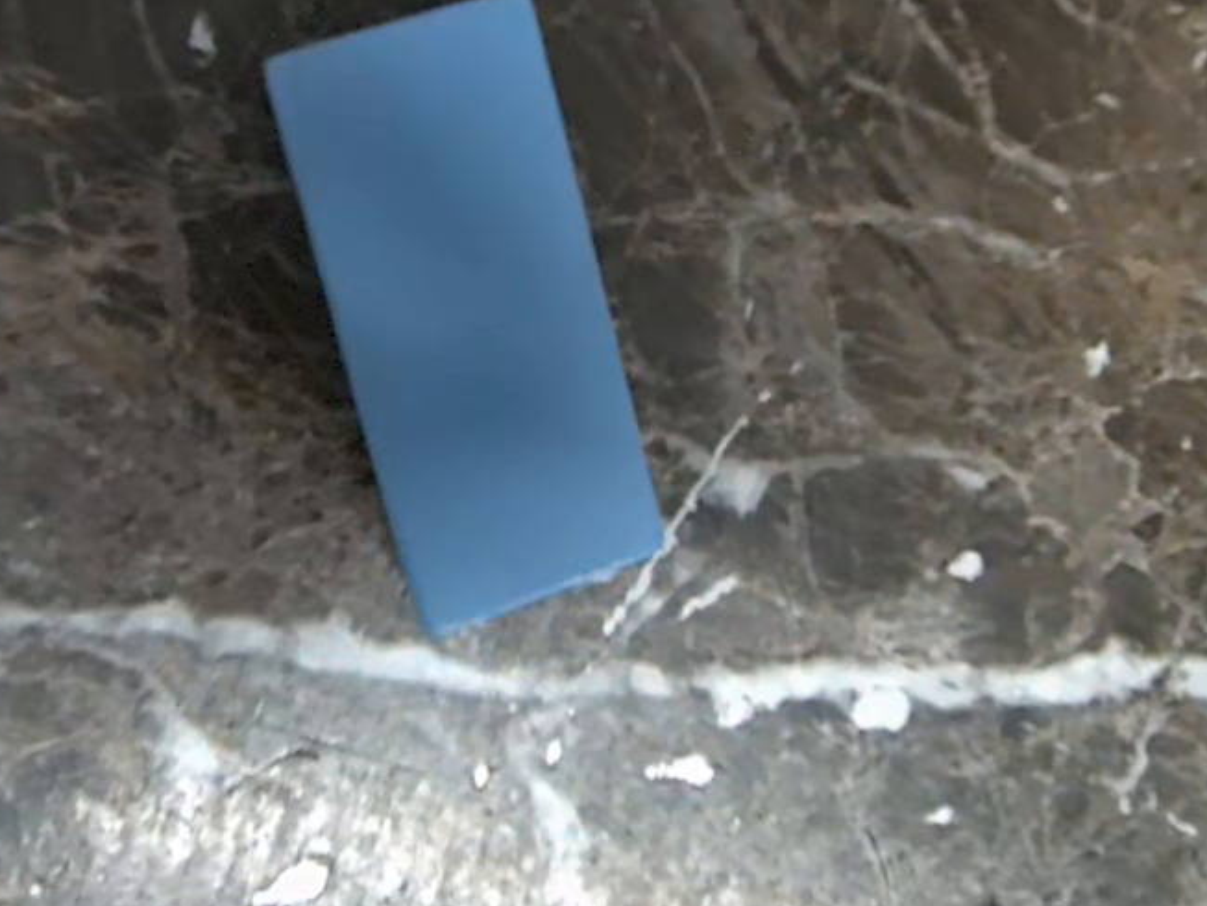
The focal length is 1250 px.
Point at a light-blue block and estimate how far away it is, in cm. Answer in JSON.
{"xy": [422, 117], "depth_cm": 13.0}
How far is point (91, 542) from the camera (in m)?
0.140
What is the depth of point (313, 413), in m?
0.145
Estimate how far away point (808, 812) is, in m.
0.162
